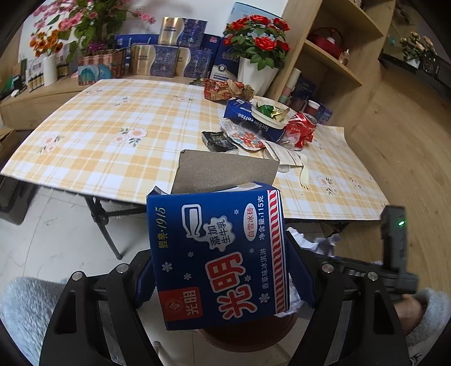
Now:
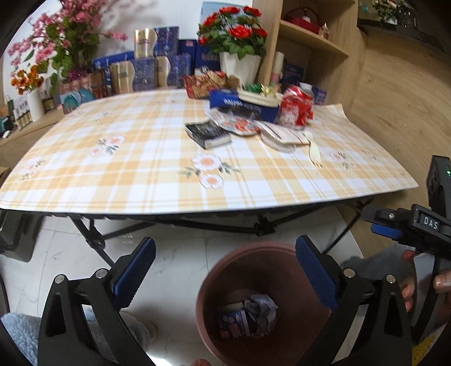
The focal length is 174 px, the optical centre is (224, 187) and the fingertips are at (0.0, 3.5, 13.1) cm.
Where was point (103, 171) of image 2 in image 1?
[128, 162]
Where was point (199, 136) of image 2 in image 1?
[213, 146]
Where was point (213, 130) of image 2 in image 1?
[225, 143]
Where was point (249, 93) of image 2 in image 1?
[261, 114]
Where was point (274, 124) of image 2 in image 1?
[276, 144]
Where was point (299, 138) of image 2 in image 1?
[295, 161]
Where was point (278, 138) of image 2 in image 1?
[276, 158]
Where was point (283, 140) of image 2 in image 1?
[280, 162]
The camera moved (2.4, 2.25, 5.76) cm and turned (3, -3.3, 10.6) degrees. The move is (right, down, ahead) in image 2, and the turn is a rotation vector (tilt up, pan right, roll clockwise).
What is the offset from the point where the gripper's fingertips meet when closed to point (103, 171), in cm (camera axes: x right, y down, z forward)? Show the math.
Match in image 1: (128, 162)
Lens distortion: too large to triangulate
Depth by eye ≈ 19.3 cm
Right of the camera ≈ -16.3 cm
Down from the camera ≈ -2.2 cm
From the fingertips = (right, down, depth) - fingertips = (-16.3, -2.2, 19.3) - (0.0, 3.5, 13.1) = (-16.3, -5.7, 6.2) cm
Is that point where the fingertips would close? no
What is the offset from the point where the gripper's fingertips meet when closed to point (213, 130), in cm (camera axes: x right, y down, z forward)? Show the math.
Match in image 1: (225, 143)
Lens distortion: small
Corrected for the turn = (225, 143) rotated by (-3, 3.3, -10.6) degrees = (228, 152)
Shift in y = 152 - 130 = 22 px
Pixels from centre = 152 - 187 = -35 px
Depth = (focal length · move down - pixels from centre · move ahead) / shift = (174 · 2.25 - (-35) · 5.76) / 22 = (391.5 - (-201.6)) / 22 = 593.1 / 22 = 27.0 cm
Right of the camera ≈ -1.8 cm
Down from the camera ≈ -9.1 cm
From the fingertips = (right, down, depth) - fingertips = (-1.8, -9.1, 27.0) - (0.0, 3.5, 13.1) = (-1.8, -12.6, 13.9) cm
Is that point where the fingertips would close? no
